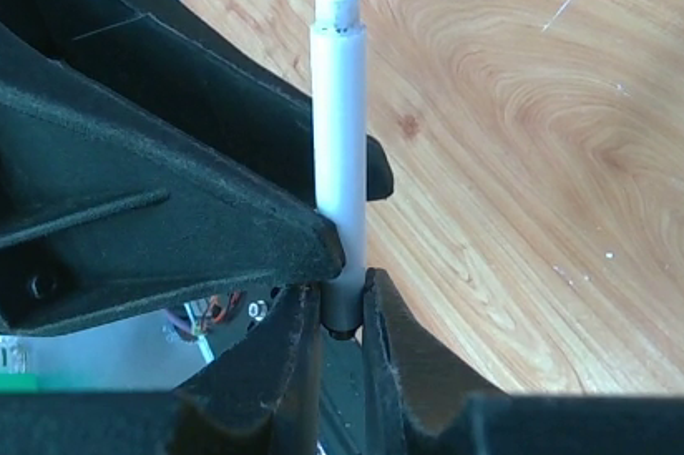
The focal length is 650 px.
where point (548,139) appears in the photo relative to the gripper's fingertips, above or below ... above
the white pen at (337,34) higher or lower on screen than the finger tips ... higher
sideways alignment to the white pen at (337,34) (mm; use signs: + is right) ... 5
